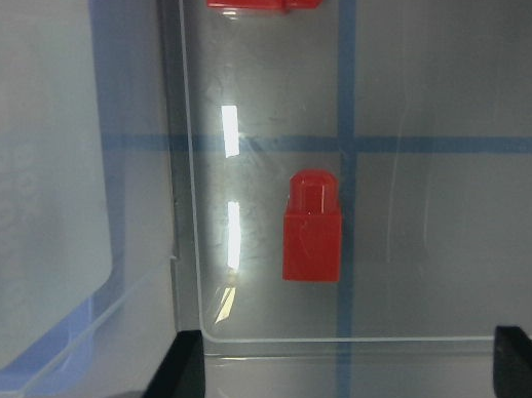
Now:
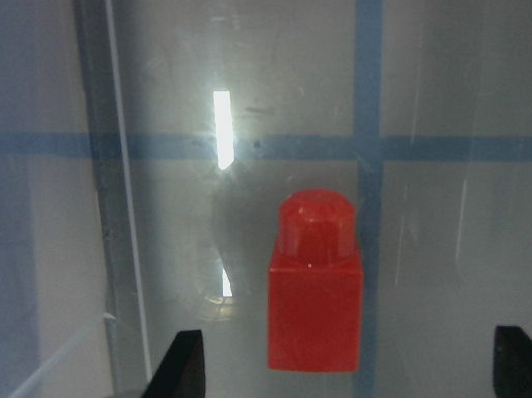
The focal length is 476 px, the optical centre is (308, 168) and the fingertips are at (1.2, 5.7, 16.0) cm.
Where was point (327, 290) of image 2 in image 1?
[320, 229]
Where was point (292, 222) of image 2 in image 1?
[298, 187]
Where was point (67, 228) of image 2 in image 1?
[150, 196]
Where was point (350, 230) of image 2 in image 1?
[335, 193]
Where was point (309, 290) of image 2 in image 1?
[309, 229]
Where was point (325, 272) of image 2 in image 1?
[318, 217]
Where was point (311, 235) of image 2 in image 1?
[311, 195]
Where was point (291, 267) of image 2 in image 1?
[298, 214]
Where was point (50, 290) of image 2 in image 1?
[136, 239]
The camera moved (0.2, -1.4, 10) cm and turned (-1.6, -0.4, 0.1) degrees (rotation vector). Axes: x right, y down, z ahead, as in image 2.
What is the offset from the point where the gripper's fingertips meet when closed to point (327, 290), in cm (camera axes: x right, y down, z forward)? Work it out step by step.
In image 1: (320, 229)
Lens distortion: small
With the camera's turn undone = (320, 229) rotated by (1.6, 0.4, -0.1) degrees = (323, 216)
Parallax in y = 216 - 290 = -74 px
Pixels from centre = 216 - 168 = 48 px
Depth = (focal length × move down - pixels from centre × move ahead) / parallax = (476 × (-1.4) - 48 × 10) / (-74) = (-666.4 - 480) / (-74) = -1146.4 / (-74) = 15.5 cm
Right of the camera = (x - centre x) × depth / focal length = (327 - 308) × 15.5 / 476 = 0.6 cm
Down from the camera = (y - centre y) × depth / focal length = (290 - 168) × 15.5 / 476 = 4.0 cm
Offset = (right, down, depth) - fingertips = (0.6, 4.0, 15.5) - (1.2, 5.7, 16.0) = (-0.6, -1.7, -0.5) cm
Would the fingertips close on that exact spot? no
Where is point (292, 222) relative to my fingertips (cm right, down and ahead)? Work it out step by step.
In image 1: (298, 187)
Lens distortion: small
With the camera's turn undone = (298, 187) rotated by (1.6, 0.4, -0.1) degrees = (301, 174)
Parallax in y = 174 - 222 = -48 px
Pixels from centre = 174 - 168 = 6 px
Depth = (focal length × move down - pixels from centre × move ahead) / parallax = (476 × (-1.4) - 6 × 10) / (-48) = (-666.4 - 60) / (-48) = -726.4 / (-48) = 15.1 cm
Right of the camera = (x - centre x) × depth / focal length = (292 - 308) × 15.1 / 476 = -0.5 cm
Down from the camera = (y - centre y) × depth / focal length = (222 - 168) × 15.1 / 476 = 1.7 cm
Offset = (right, down, depth) - fingertips = (-0.5, 1.7, 15.1) - (1.2, 5.7, 16.0) = (-1.7, -4.0, -0.9) cm
Would the fingertips close on that exact spot? no
